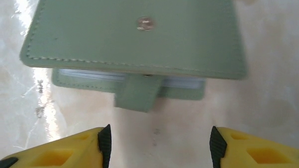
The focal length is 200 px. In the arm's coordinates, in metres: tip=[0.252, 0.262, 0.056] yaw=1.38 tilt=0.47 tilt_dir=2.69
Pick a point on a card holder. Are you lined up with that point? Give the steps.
Card holder: at (134, 24)
Where the gripper would land: (151, 112)
Gap right in the image ≈ -0.011 m
Gap up in the image ≈ 0.054 m
Image right, in the arm's axes = (cos(yaw), sin(yaw)) = (cos(1.38), sin(1.38)) = (0.190, 0.982)
Image up, in the arm's axes = (-sin(yaw), cos(yaw)) = (-0.982, 0.190)
Move = gap right × image right + gap up × image up = -0.011 × (0.190, 0.982) + 0.054 × (-0.982, 0.190) = (-0.055, -0.001) m
Goal = tip + move = (0.252, 0.262) + (-0.055, -0.001) = (0.197, 0.261) m
Distance to move = √((-0.055)² + (-0.001)²) = 0.055 m
Lined up (within 0.02 m)? 0.055 ≥ 0.02, so no
